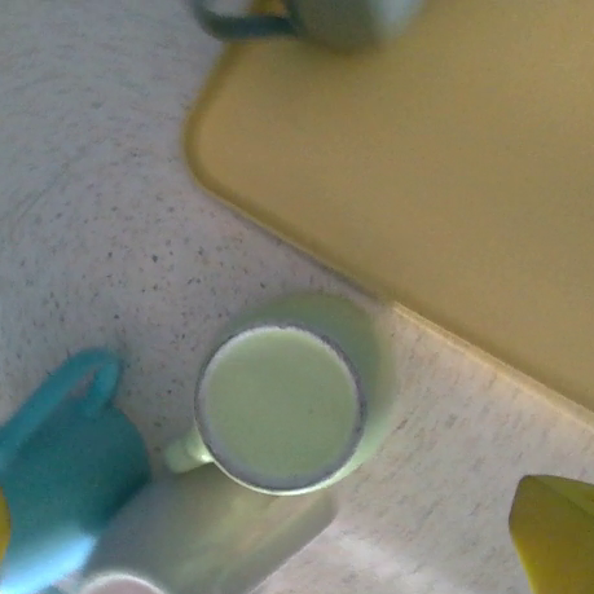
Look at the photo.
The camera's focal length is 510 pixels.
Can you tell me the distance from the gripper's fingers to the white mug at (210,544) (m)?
0.119
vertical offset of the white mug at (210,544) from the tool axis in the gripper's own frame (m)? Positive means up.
-0.095
